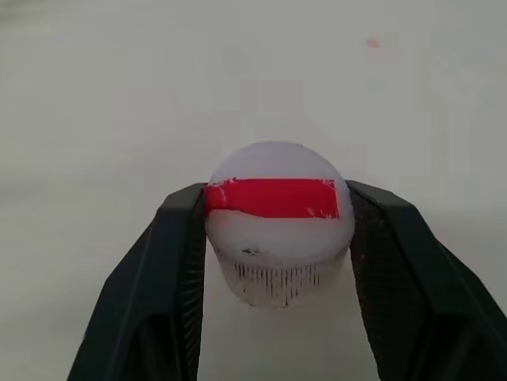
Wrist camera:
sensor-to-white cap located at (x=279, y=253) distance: 0.08 metres.
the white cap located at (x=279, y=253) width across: 0.03 metres.
